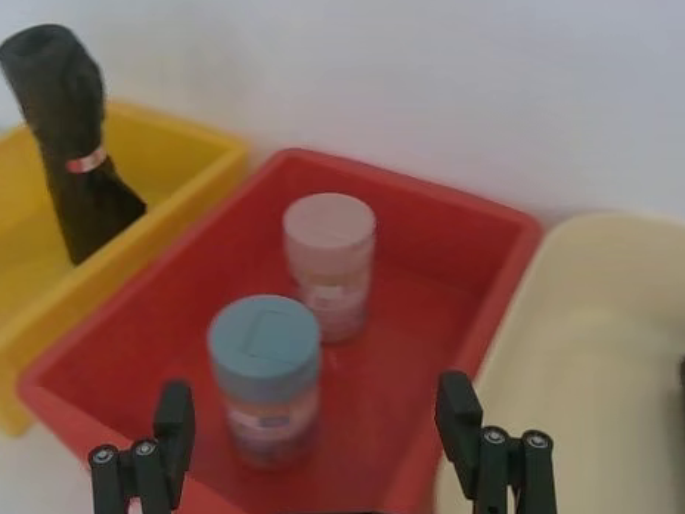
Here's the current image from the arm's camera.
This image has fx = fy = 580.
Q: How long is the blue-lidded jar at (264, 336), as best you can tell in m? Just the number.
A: 0.086
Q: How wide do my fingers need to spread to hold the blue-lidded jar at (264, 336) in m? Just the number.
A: 0.044
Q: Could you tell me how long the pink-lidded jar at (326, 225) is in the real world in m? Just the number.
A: 0.089
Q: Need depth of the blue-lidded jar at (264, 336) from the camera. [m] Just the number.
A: 0.256
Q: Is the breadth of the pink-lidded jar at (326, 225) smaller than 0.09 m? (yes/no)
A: yes
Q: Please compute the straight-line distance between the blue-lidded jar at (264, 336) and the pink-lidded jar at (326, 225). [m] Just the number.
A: 0.085
